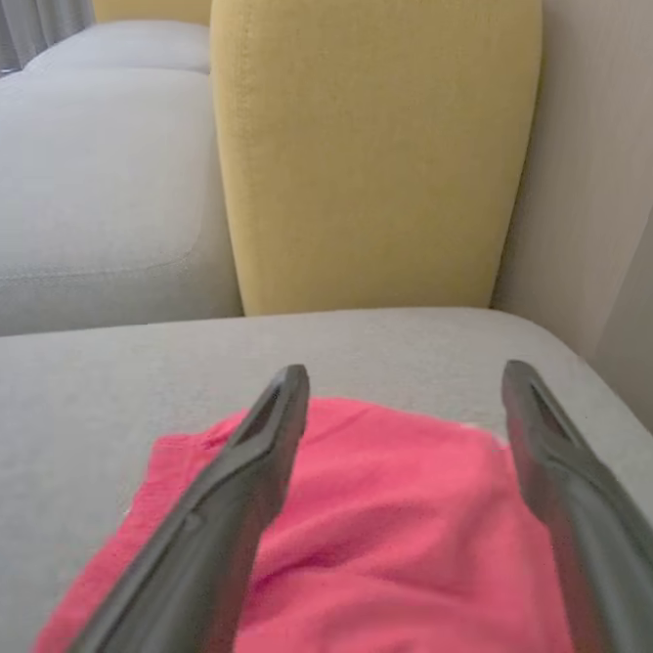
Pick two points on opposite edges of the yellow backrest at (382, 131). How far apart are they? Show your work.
Actual size: about 29.8 cm
Opposite edges: (219, 131), (528, 131)
Size in the image = 528 - 219 = 309 px
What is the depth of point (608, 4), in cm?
39.1
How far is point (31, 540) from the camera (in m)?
0.218
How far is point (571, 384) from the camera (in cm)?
37.7
